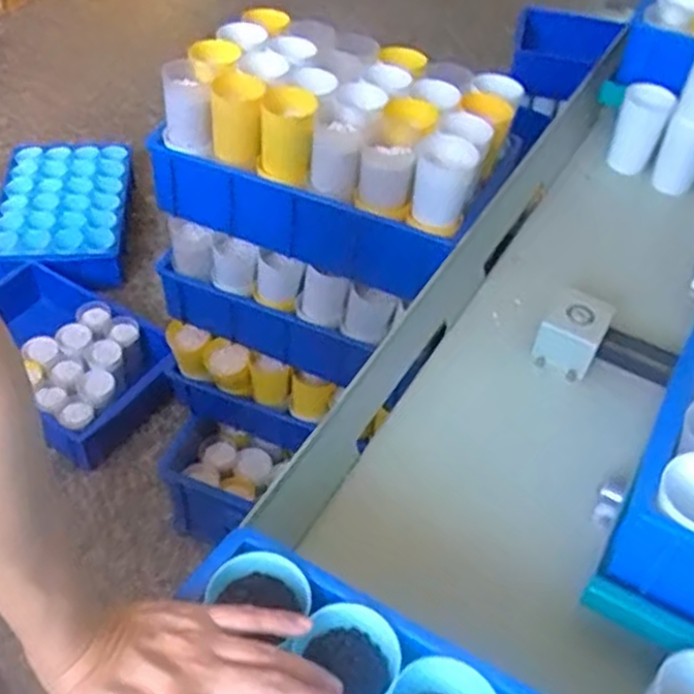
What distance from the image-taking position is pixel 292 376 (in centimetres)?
112.4

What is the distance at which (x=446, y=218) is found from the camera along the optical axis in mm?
887

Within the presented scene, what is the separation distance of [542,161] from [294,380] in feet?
1.701

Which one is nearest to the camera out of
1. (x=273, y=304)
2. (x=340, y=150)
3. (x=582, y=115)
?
(x=340, y=150)

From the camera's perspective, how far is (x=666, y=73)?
3.848ft

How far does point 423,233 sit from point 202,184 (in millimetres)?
282

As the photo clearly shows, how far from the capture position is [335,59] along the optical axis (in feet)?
3.357

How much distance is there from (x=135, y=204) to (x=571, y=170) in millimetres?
1102

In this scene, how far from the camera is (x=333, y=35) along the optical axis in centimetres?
106.0

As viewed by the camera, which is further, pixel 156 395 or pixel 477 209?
pixel 156 395

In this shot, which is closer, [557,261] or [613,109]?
[613,109]

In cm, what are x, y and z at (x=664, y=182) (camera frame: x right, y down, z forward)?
(45.2, -23.5, 115.6)

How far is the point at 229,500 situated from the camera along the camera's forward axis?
47.75 inches

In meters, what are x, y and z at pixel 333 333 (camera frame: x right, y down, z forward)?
(-0.018, -0.018, 1.033)

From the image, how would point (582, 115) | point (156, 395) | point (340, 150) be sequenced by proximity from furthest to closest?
point (156, 395) > point (582, 115) > point (340, 150)

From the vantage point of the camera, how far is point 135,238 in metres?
1.892

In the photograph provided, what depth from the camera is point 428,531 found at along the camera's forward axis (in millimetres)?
1044

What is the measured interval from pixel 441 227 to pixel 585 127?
0.425 m

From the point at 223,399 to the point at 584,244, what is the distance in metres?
0.598

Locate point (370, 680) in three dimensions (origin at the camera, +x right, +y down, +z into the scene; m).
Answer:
(0.014, 0.203, 0.494)

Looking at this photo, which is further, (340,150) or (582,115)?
(582,115)

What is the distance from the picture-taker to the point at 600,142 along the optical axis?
1.164m

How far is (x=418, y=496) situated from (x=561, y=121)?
60.4 centimetres
